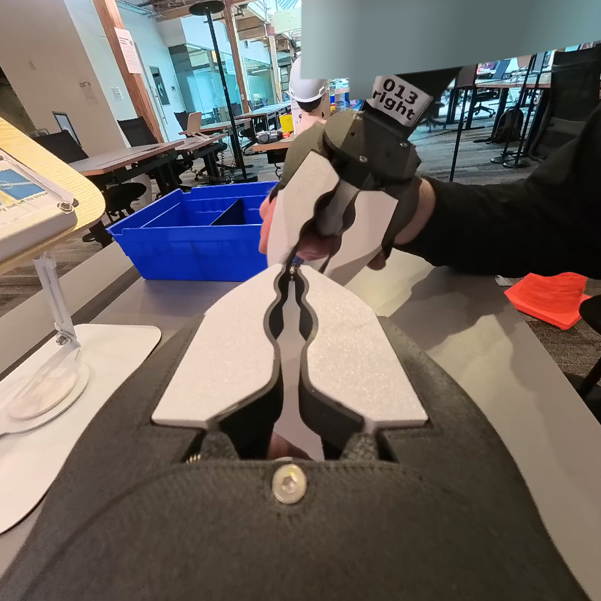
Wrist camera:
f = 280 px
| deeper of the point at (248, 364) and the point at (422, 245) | The point at (422, 245). |
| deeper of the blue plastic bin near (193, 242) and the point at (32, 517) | The blue plastic bin near (193, 242). |
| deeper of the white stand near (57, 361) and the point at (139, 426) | The white stand near (57, 361). |
